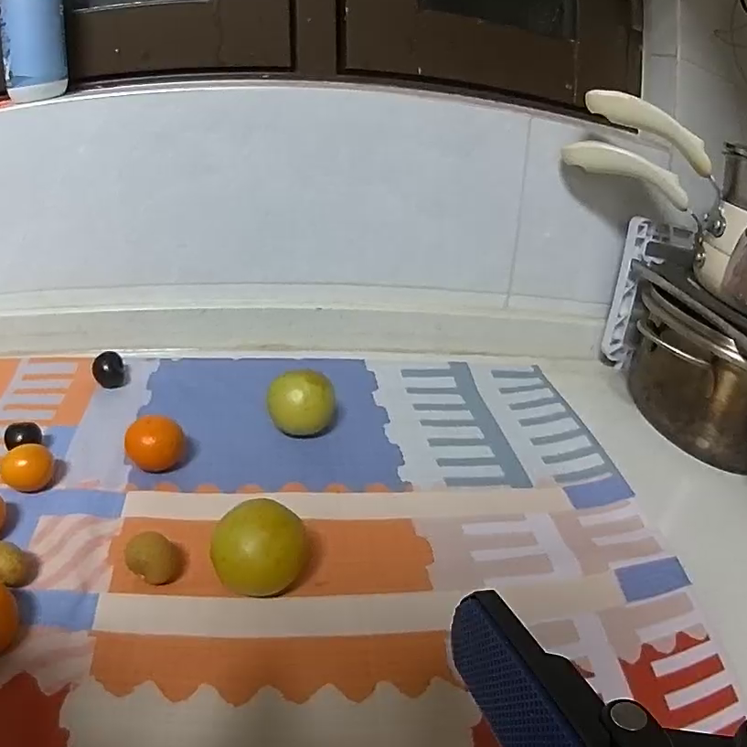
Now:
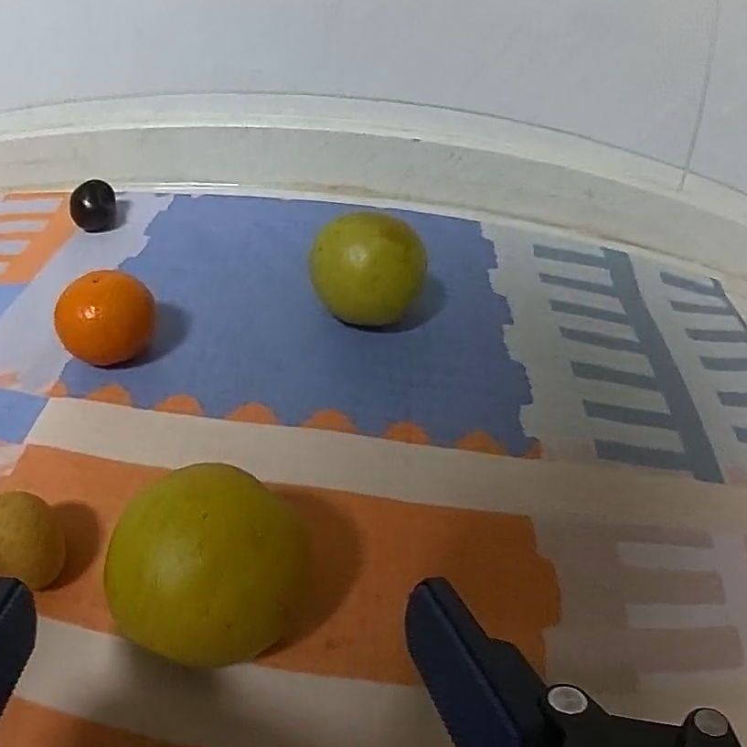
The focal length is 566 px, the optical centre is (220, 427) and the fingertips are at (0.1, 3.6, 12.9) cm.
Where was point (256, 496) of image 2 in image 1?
[280, 509]
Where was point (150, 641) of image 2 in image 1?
[244, 582]
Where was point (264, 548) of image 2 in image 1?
[291, 533]
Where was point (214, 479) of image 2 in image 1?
[260, 504]
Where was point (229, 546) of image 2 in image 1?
[278, 529]
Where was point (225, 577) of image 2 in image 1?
[280, 544]
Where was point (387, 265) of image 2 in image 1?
[313, 400]
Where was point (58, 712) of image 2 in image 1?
[194, 637]
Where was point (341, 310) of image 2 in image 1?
[288, 429]
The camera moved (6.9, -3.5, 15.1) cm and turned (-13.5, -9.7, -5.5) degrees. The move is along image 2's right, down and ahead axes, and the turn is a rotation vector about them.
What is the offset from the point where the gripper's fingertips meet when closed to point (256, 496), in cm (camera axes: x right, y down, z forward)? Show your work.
Same point in image 1: (280, 509)
Lens distortion: small
Without the rotation = (280, 509) rotated by (13.5, 9.7, 5.5) degrees = (377, 386)
Parallax in x = 377 - 256 = 121 px
Pixels from centre = 377 - 220 = 157 px
Depth = (focal length * move right - pixels from centre * move ahead) / parallax = (566 * 6.9 - 157 * 15.1) / 121 = (3905.4 - 2370.7) / 121 = 1534.7 / 121 = 12.7 cm
Right of the camera = (x - centre x) * depth / focal length = (256 - 220) * 12.7 / 566 = 0.8 cm
Down from the camera = (y - centre y) * depth / focal length = (496 - 427) * 12.7 / 566 = 1.5 cm
From the fingertips = (right, down, depth) - fingertips = (0.8, 1.5, 12.7) - (0.1, 3.6, 12.9) = (0.7, -2.1, -0.2) cm
Between the fingers? no
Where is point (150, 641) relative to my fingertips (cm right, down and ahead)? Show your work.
Same point in image 1: (244, 582)
Lens distortion: small
Without the rotation = (244, 582) rotated by (13.5, 9.7, 5.5) degrees = (331, 453)
Parallax in y = 453 - 641 = -188 px
Pixels from centre = 453 - 427 = 26 px
Depth = (focal length * move down - pixels from centre * move ahead) / parallax = (566 * (-3.5) - 26 * 15.1) / (-188) = (-1981 - 392.6) / (-188) = -2373.6 / (-188) = 12.6 cm
Right of the camera ≈ -1.7 cm
Down from the camera ≈ 5.1 cm
From the fingertips = (right, down, depth) - fingertips = (-1.7, 5.1, 12.6) - (0.1, 3.6, 12.9) = (-1.8, 1.5, -0.3) cm
Between the fingers? maybe
